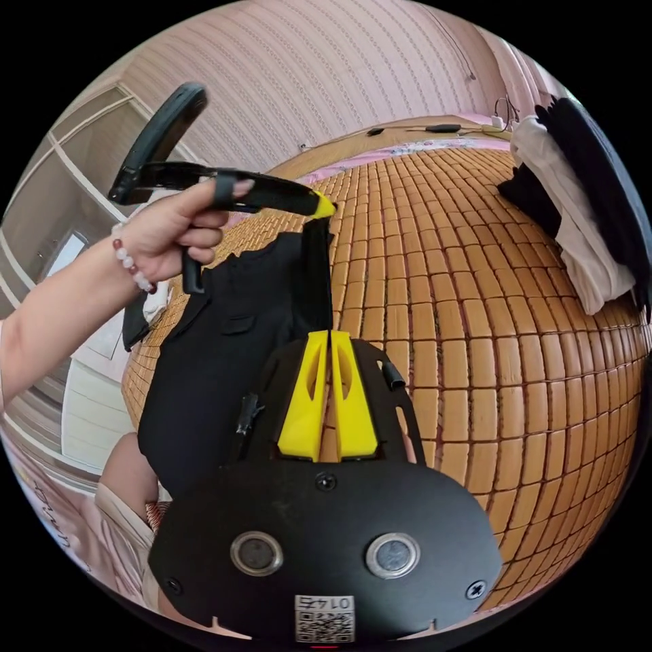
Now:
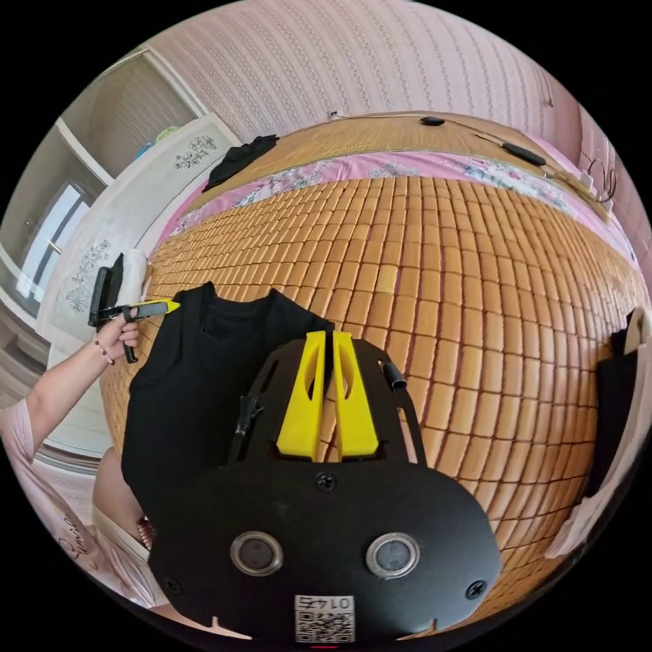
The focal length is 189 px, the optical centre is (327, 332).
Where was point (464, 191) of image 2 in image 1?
[388, 167]
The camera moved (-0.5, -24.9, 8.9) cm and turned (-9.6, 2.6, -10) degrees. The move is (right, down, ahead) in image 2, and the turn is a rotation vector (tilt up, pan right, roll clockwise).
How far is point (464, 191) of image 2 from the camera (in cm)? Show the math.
Same point in image 1: (388, 167)
Lens distortion: too large to triangulate
Depth by eye ~ 22.5 cm
